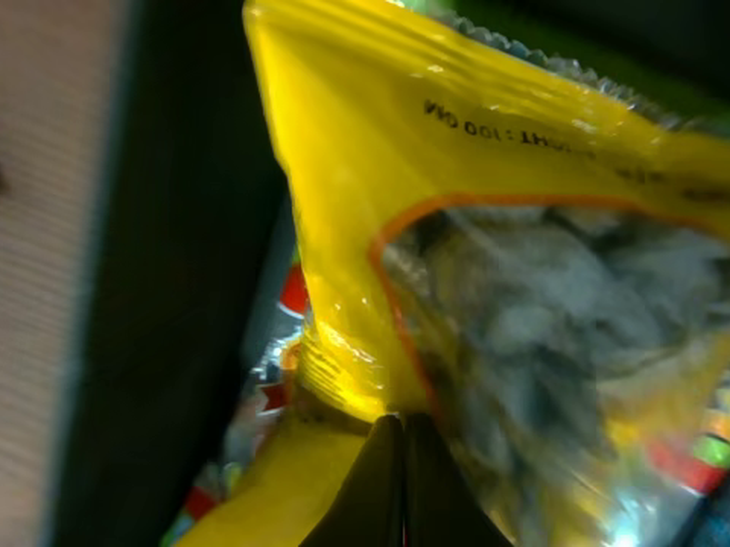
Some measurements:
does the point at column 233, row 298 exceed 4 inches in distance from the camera Yes
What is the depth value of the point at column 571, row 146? Close to 0.121 metres.
